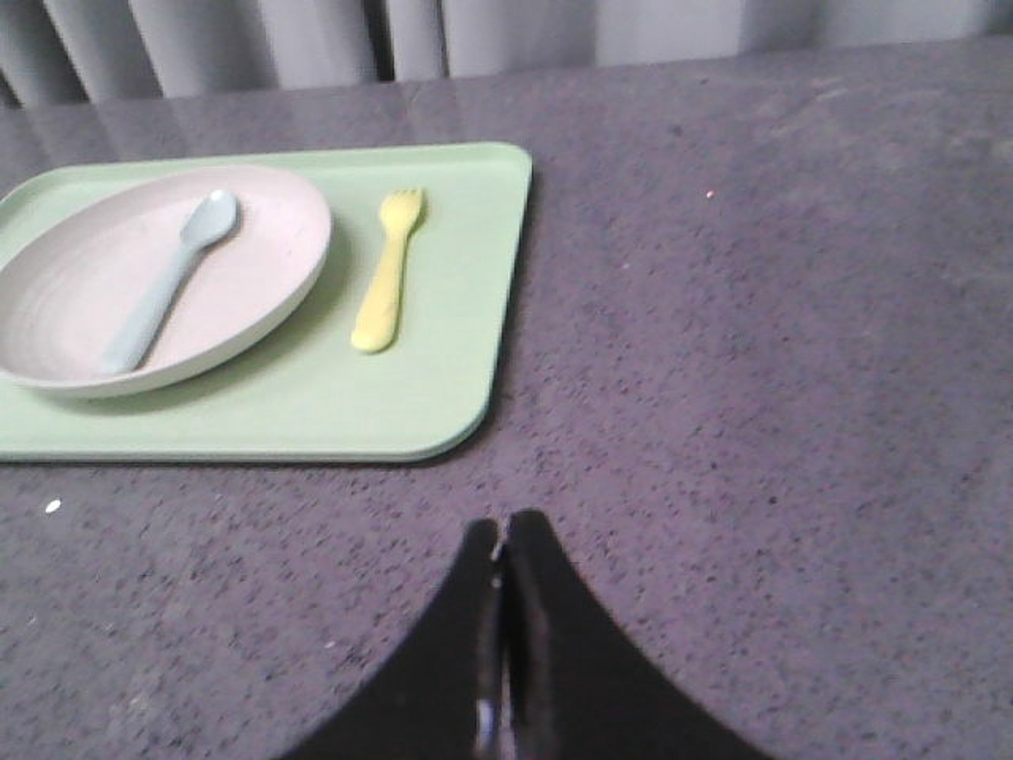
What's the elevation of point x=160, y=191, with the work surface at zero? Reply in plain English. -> Point x=160, y=191 is 2.2cm above the work surface.
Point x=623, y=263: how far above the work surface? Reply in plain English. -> Relative to the work surface, the height of point x=623, y=263 is 0.0cm.
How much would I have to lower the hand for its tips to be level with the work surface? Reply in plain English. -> To bring its tips level with the work surface, the hand must descend 15.8cm.
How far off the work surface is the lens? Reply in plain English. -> The lens's height over the work surface is 26.1cm.
